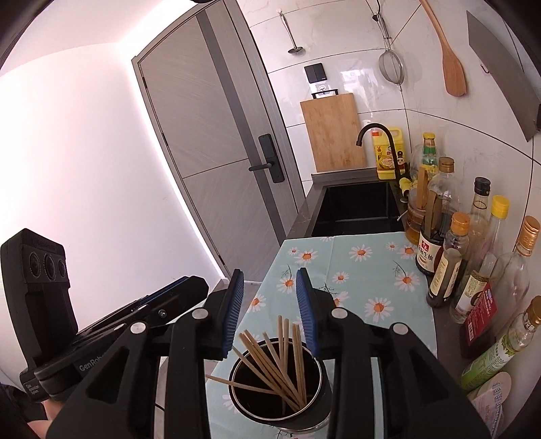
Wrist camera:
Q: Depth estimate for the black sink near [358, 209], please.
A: 953 mm
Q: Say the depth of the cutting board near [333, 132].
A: 866 mm
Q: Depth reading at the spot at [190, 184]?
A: 1435 mm
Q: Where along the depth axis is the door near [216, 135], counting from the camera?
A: 1149 mm
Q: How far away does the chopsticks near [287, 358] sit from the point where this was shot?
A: 210 mm
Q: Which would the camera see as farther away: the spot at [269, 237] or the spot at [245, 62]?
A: The spot at [269, 237]
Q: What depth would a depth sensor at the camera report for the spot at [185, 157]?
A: 1313 mm
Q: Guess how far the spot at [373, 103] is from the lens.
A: 731 mm
